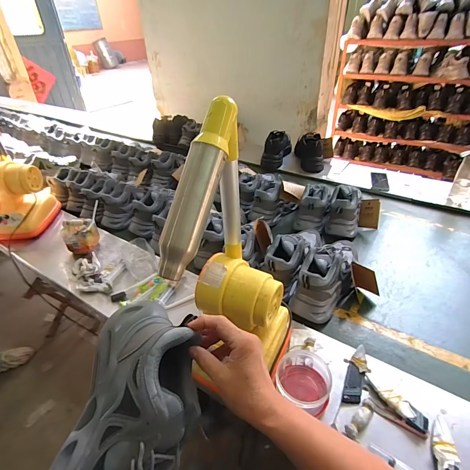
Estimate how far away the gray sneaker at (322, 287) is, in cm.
81.7
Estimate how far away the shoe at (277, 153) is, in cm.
151.8
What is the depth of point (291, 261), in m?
0.83
